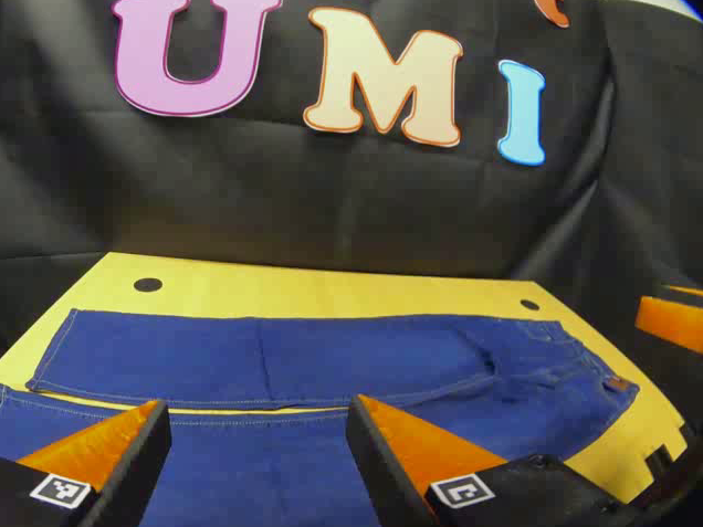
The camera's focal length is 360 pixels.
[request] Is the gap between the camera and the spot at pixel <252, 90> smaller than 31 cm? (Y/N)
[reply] N
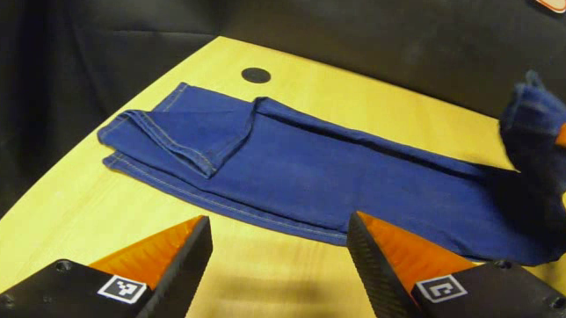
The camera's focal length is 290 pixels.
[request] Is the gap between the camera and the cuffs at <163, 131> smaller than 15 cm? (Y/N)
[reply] N
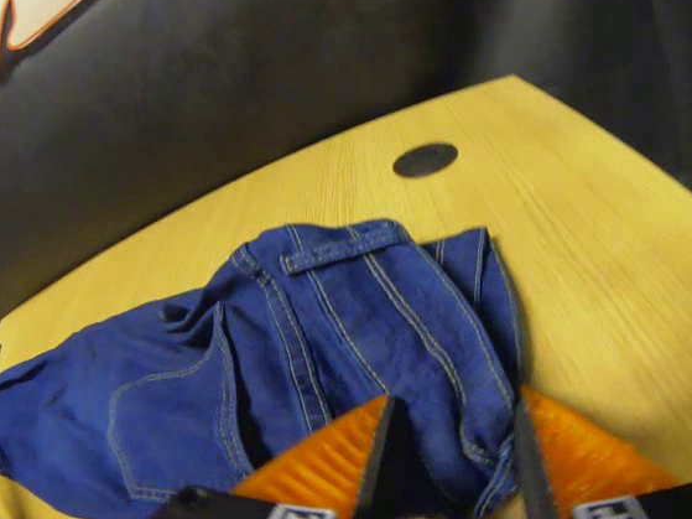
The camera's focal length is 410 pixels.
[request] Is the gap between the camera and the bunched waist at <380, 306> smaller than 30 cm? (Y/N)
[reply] Y
